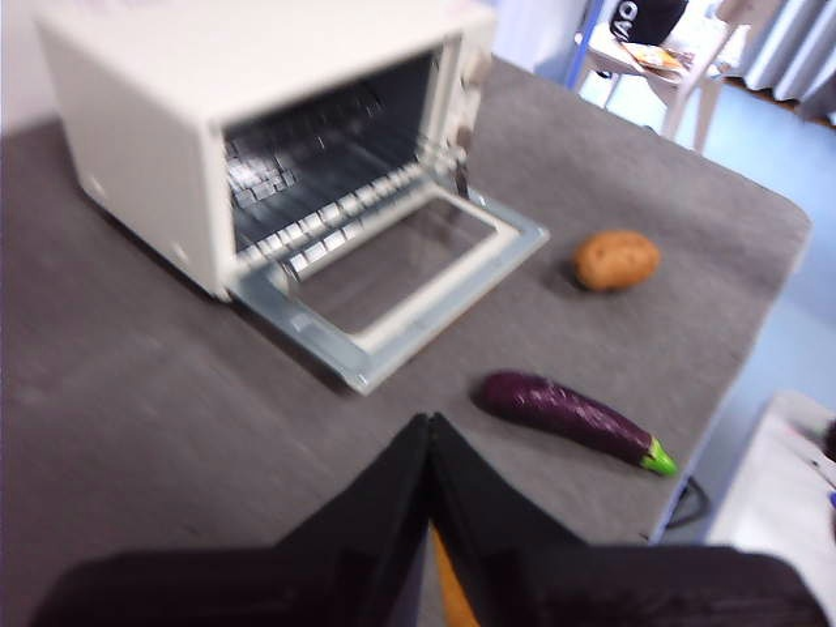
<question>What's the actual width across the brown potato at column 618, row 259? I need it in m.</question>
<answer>0.063 m</answer>
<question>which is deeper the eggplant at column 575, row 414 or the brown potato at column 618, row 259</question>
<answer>the brown potato</answer>
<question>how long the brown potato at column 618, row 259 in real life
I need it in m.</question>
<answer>0.091 m</answer>
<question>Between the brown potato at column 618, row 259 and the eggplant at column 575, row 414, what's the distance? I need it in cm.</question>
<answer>19.9 cm</answer>
